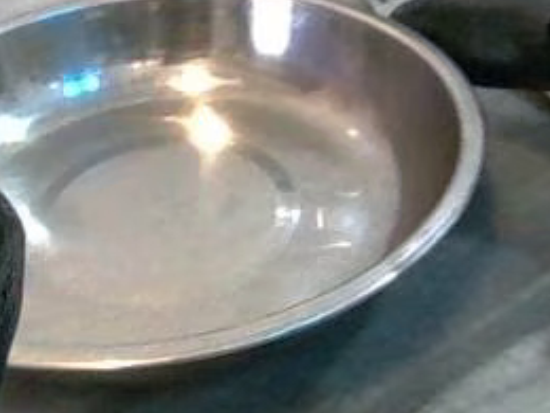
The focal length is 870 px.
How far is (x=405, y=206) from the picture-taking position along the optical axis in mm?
212

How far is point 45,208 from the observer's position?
0.227 m

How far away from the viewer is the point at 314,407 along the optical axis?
7.03 inches

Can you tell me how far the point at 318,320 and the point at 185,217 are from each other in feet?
0.248

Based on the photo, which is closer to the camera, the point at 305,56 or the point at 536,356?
the point at 536,356

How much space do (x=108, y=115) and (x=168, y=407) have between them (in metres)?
0.101

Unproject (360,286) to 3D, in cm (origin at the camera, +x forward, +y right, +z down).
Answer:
(16.3, 1.6, 1.5)

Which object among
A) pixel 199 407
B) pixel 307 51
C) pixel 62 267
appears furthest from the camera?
pixel 307 51

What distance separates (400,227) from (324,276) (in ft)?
0.072

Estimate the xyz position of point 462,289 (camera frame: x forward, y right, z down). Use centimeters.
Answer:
(20.2, 4.3, 1.9)

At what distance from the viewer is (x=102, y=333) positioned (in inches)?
7.60

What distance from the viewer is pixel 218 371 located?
18.6cm

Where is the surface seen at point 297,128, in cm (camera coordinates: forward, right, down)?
(24.3, 0.6, -2.2)

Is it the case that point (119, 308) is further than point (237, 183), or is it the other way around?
point (237, 183)

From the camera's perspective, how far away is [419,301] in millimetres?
200

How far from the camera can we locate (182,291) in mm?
205

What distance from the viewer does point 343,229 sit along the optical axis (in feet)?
0.701

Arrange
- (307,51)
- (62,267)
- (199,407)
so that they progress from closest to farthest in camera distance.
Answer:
(199,407)
(62,267)
(307,51)

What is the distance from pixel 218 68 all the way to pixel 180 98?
1.5cm

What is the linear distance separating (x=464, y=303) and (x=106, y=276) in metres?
0.085

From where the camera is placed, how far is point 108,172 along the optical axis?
0.238 m

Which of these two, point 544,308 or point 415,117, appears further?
point 415,117

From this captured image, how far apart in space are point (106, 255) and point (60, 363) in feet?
0.211
